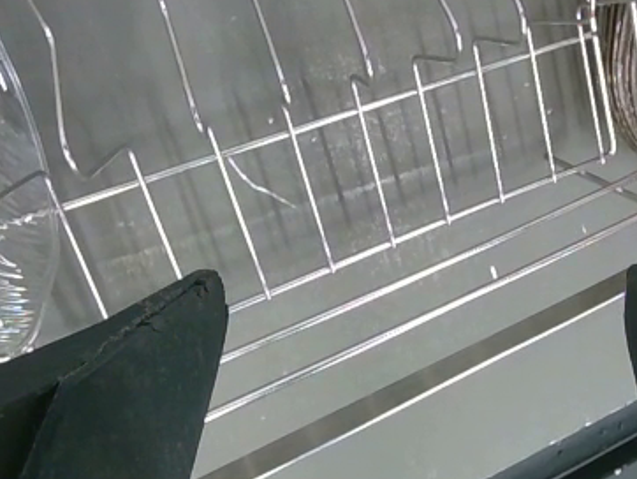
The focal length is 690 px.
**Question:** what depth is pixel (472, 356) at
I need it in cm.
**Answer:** The camera is 36.5 cm from pixel (472, 356).

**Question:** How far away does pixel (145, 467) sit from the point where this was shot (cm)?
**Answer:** Estimated at 11.5 cm.

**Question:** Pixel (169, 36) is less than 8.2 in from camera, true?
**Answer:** no

